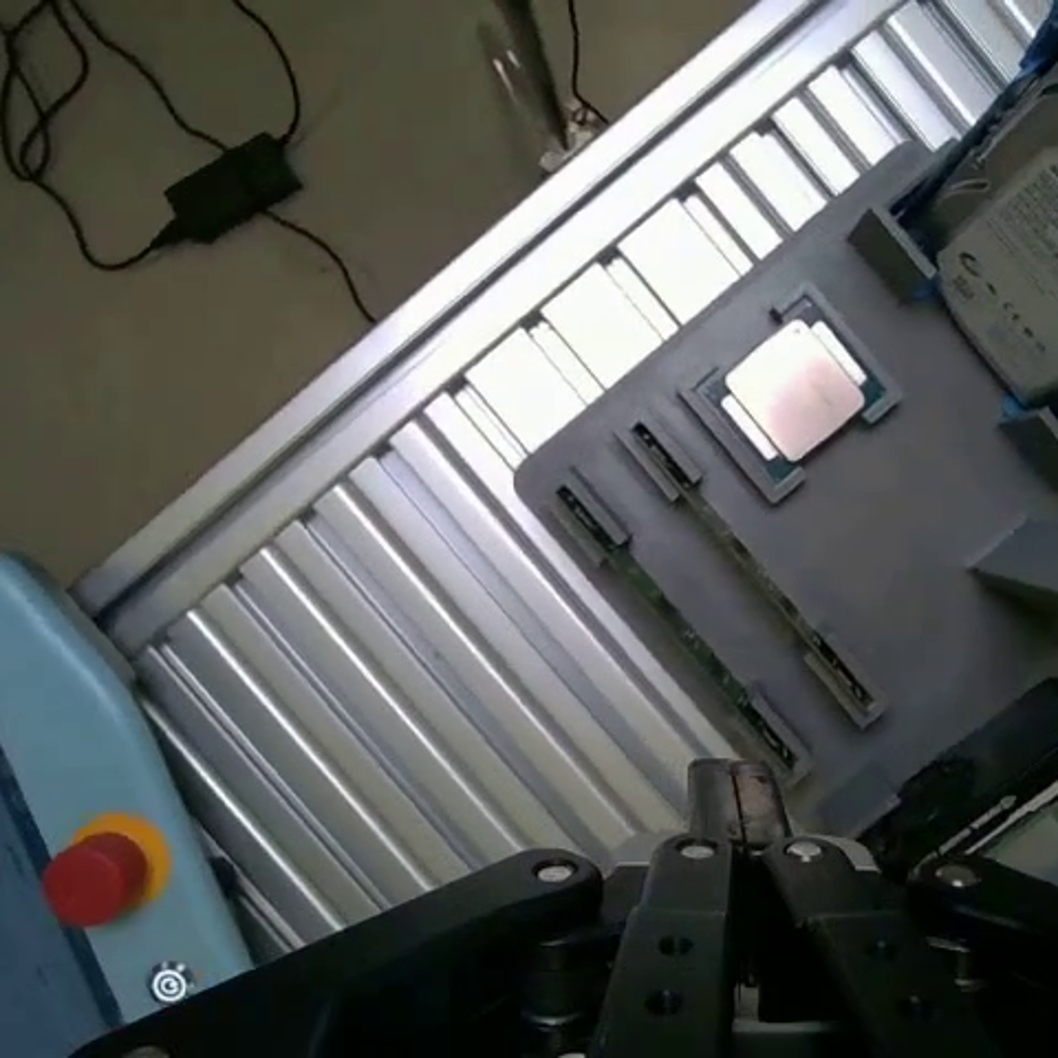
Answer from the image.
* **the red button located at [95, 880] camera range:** 12 inches
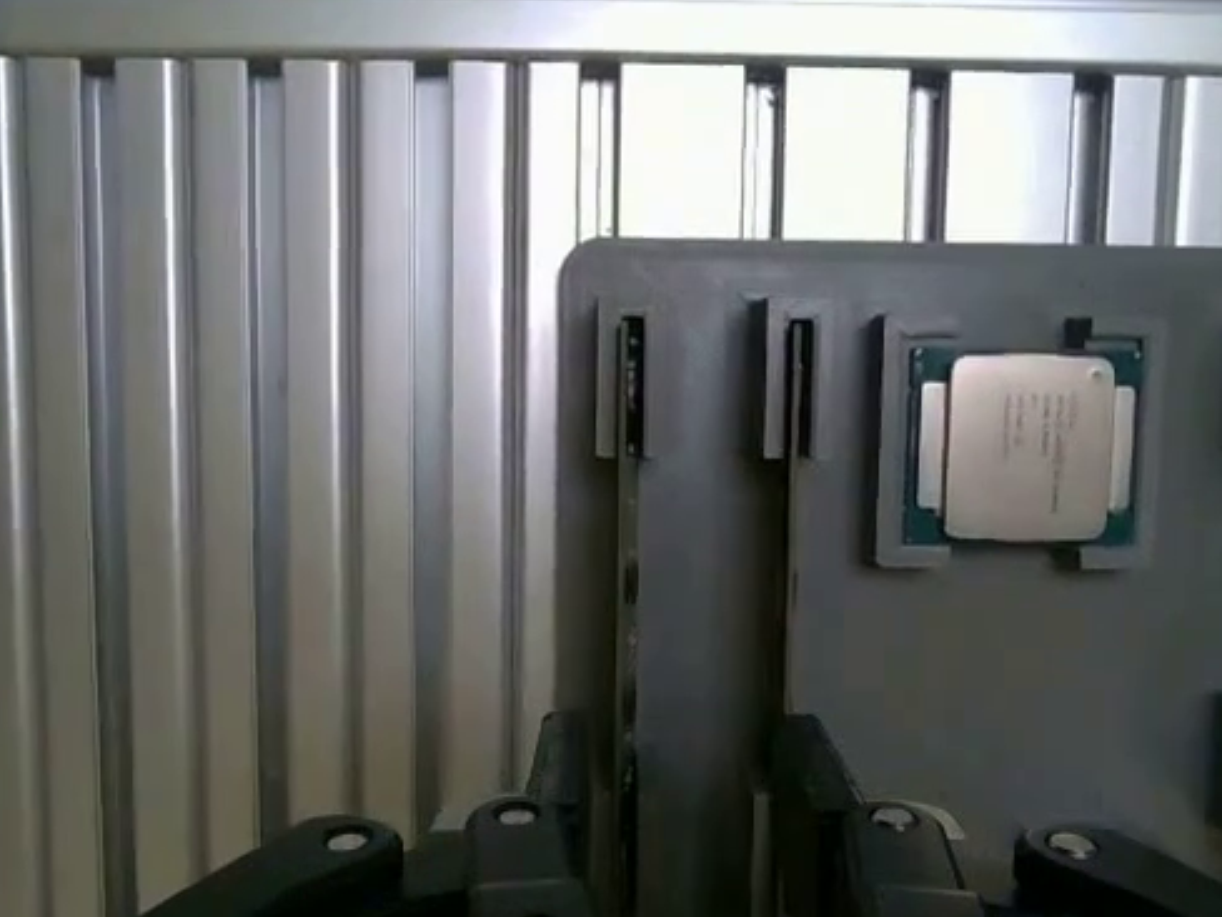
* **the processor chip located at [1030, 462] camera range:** 9 inches
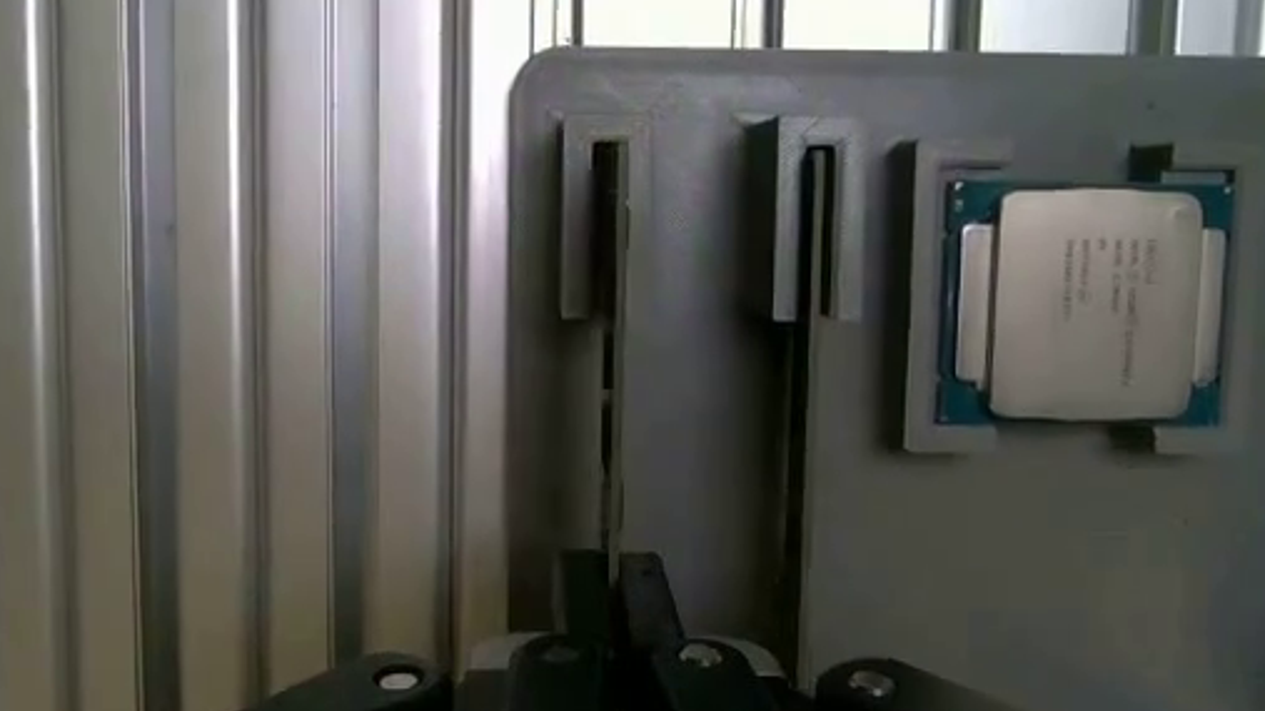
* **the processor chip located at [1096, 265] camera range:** 7 inches
